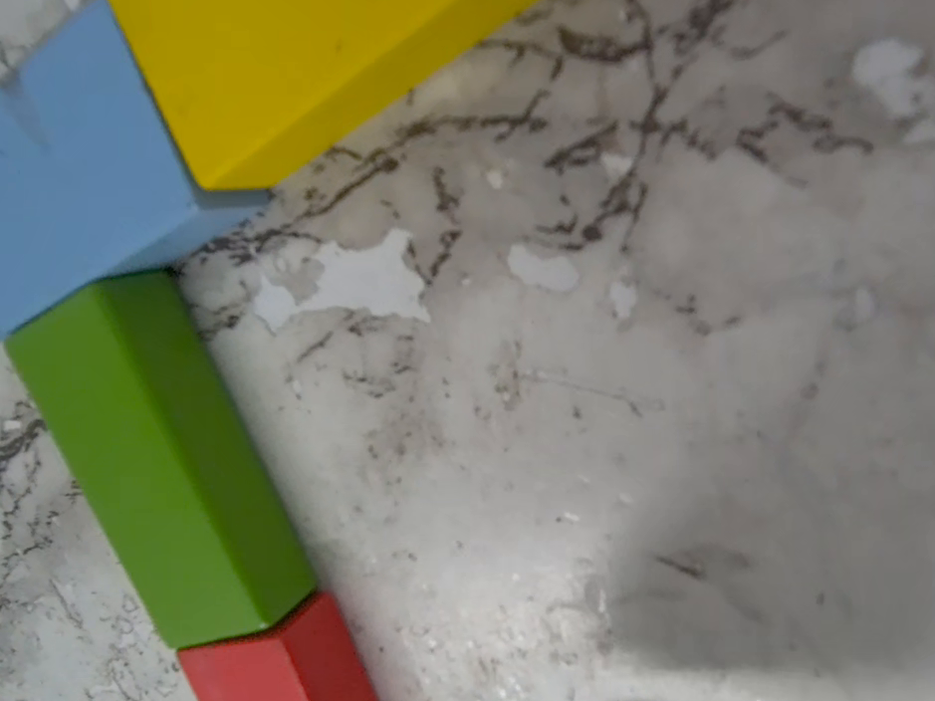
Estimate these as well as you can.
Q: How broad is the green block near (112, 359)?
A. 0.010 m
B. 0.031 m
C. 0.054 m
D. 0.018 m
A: B.
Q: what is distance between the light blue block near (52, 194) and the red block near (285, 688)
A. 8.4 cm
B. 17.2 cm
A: A.
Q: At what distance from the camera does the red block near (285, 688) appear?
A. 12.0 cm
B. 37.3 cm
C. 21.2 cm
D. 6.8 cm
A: A.
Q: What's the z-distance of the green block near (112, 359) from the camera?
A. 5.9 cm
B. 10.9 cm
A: B.
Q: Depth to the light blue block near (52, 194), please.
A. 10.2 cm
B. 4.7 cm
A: A.
